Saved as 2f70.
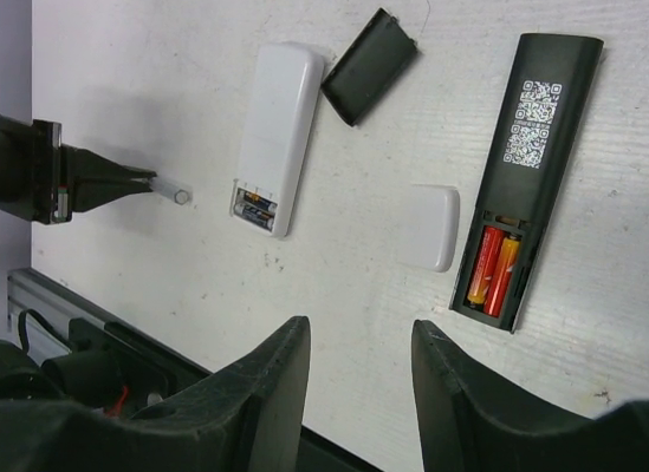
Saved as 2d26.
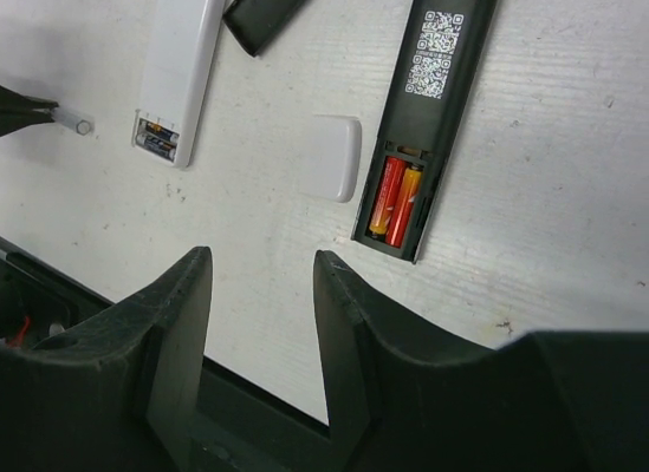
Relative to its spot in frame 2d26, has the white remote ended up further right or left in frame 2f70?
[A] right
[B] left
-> [A] right
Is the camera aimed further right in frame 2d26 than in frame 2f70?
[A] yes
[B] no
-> [A] yes
